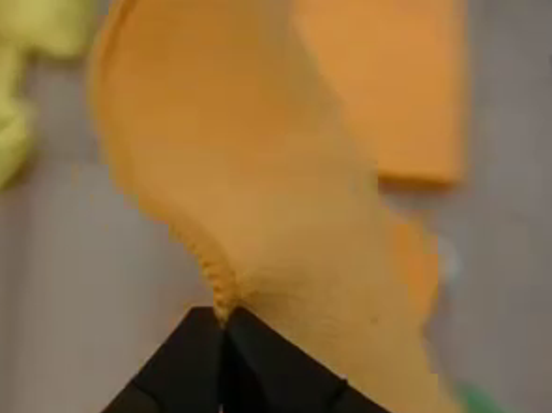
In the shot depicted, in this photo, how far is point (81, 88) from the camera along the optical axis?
455 mm

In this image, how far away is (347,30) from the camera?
1.684ft

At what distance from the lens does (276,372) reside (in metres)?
0.078

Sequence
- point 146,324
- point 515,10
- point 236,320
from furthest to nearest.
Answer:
1. point 515,10
2. point 146,324
3. point 236,320

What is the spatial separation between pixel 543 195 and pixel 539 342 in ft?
0.377

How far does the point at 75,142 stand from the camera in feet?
1.429

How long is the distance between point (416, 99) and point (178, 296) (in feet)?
0.797

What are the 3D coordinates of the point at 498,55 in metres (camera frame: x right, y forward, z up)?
(0.180, 0.544, 0.125)

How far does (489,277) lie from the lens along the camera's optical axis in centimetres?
45.7

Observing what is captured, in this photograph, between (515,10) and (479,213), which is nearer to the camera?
(479,213)

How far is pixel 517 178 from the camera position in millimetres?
496

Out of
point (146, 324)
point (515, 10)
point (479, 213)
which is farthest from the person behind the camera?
point (515, 10)

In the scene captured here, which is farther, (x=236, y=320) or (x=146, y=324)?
(x=146, y=324)

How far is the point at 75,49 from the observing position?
1.508 feet

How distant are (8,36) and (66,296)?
8.29 inches

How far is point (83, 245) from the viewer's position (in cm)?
40.5

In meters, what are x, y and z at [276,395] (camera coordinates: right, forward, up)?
(0.000, 0.072, -0.023)

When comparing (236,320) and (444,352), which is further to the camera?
(444,352)

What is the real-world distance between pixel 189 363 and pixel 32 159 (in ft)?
1.271

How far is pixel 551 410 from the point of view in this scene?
16.78 inches

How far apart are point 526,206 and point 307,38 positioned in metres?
0.210

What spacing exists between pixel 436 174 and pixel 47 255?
0.947 feet

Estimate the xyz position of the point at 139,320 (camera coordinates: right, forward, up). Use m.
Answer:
(-0.092, 0.394, -0.076)
